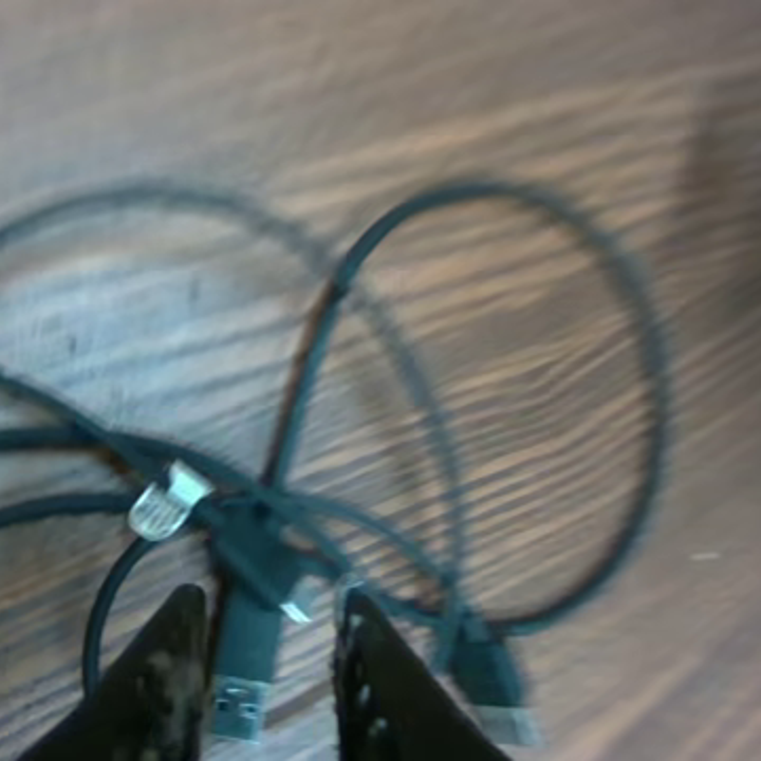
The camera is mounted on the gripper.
Q1. Is the silvery plug seen at [165, 508] past the 30 millimetres mark from the gripper's fingertips when measured in a straight line? Answer yes or no.
A1. Yes.

Q2. Where the silvery plug seen at [165, 508] currently is, that's where the dark USB plug seen at [235, 681] should go; what's the move in the camera's left/right, up/down and forward/back directions?
A2. Left 14 millimetres, up 36 millimetres, back 2 millimetres.

